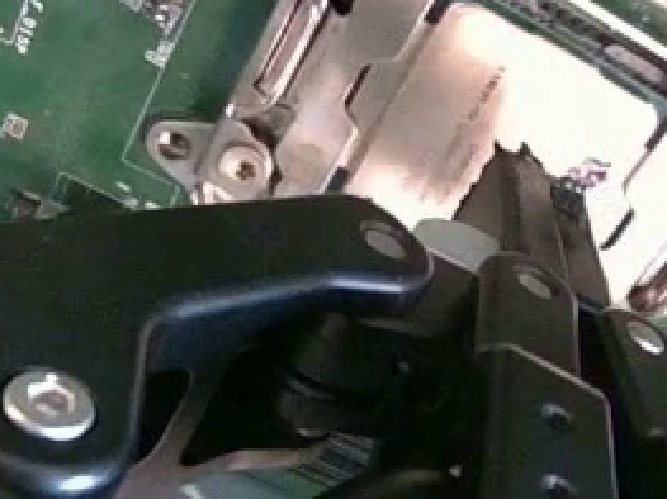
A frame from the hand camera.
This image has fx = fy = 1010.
Input: What is the distance between the camera and the point at (39, 249), in millimetres? A rough figure will do. Digits only.
Output: 89
Input: So how much further back is the point at (620, 282) than the point at (488, 282), then, in millimetres? A rough figure will do. Digits only.
Output: 56
Input: What is the depth value of the point at (216, 219), in millimetres? A rough figure will do. Digits only.
Output: 104
